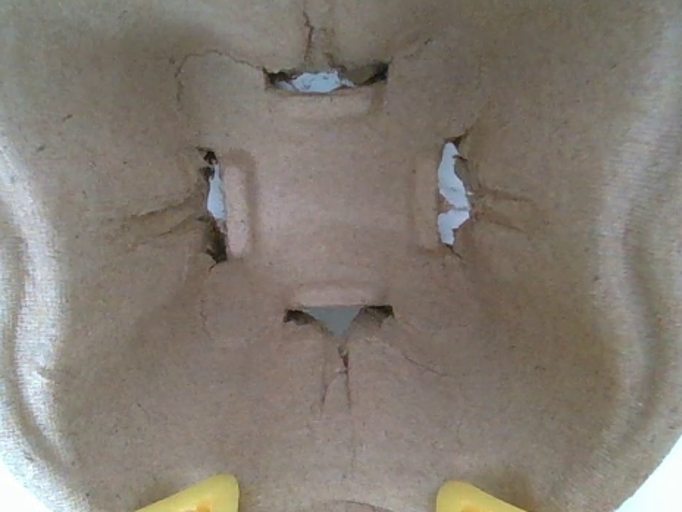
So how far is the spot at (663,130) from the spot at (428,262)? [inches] 2.0 inches
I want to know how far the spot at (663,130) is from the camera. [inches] 2.7 inches
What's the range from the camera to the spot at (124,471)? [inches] 3.5 inches
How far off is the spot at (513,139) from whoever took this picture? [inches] 3.6 inches
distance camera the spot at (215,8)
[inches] 3.4 inches
